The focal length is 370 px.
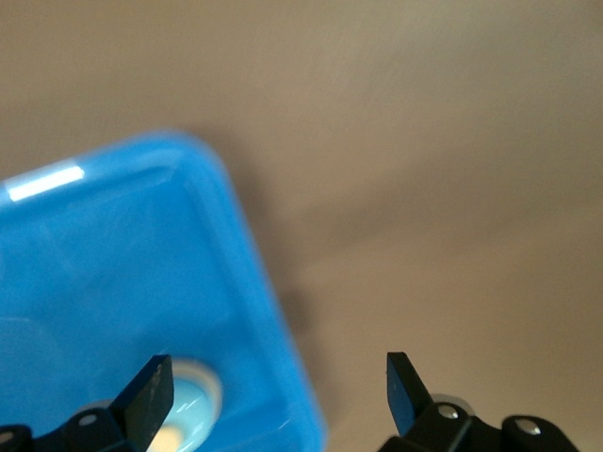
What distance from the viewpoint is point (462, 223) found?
0.271 metres

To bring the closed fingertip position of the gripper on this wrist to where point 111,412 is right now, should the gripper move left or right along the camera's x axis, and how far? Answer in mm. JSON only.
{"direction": "left", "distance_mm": 50}

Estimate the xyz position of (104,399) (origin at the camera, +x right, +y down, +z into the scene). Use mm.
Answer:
(-146, 126, 264)

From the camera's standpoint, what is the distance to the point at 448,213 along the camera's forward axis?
0.876ft

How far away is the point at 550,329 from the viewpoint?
30.5 cm

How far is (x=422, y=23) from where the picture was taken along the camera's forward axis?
23.2 cm

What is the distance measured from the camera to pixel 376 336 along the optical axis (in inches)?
11.25

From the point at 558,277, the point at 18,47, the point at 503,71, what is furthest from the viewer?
the point at 558,277

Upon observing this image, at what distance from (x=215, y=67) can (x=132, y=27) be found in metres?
0.051

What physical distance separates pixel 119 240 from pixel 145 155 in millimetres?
69

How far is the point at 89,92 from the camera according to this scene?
21.7 centimetres

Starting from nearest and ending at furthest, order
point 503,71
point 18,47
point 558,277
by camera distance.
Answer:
point 18,47
point 503,71
point 558,277

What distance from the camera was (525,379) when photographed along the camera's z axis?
12.41 inches

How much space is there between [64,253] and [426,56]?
26.8 centimetres

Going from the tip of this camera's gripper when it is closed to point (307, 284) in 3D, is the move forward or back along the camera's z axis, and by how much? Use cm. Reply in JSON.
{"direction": "forward", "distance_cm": 10.3}

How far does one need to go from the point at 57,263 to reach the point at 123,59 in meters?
0.136

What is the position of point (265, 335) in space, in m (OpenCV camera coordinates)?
(-0.026, 0.072, 0.242)

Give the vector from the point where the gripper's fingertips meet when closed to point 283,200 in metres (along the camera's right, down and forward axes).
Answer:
(-0.003, -0.078, 0.085)

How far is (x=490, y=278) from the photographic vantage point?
28.5 cm

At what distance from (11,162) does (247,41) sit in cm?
16.2

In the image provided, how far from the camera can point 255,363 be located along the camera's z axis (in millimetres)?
274

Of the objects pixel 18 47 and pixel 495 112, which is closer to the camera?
pixel 18 47

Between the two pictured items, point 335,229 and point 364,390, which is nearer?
point 335,229

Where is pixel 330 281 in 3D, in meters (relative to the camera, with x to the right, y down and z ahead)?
(0.020, 0.039, 0.269)

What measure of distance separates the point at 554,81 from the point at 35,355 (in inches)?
16.05

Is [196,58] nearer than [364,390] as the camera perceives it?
Yes

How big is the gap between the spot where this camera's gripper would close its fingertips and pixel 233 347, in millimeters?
116
